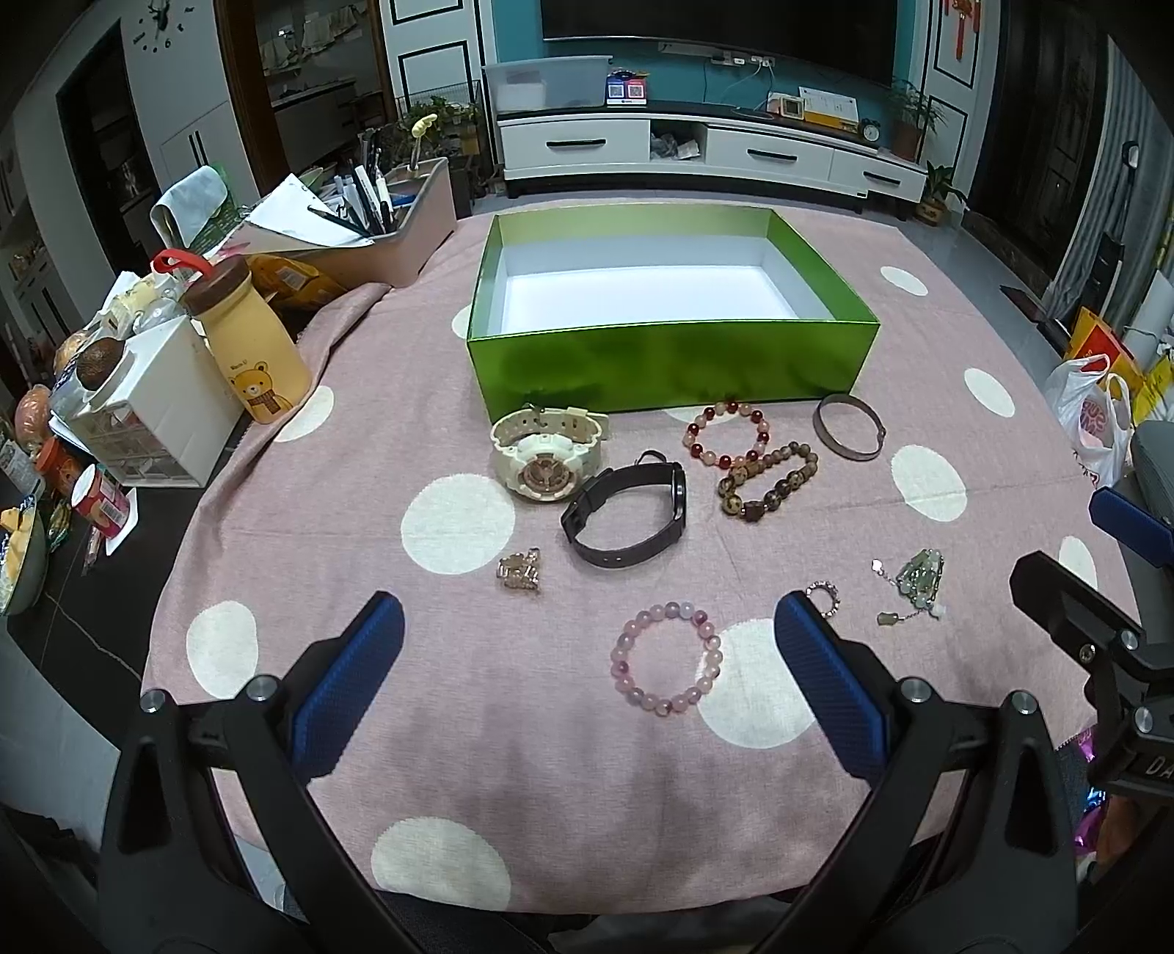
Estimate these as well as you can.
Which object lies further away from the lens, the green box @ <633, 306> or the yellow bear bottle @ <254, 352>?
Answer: green box
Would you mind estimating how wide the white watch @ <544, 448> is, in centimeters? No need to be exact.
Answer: 6
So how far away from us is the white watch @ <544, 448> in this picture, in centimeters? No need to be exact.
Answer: 24
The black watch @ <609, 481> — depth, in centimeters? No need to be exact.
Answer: 26
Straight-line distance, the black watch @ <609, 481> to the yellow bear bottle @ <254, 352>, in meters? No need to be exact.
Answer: 0.29
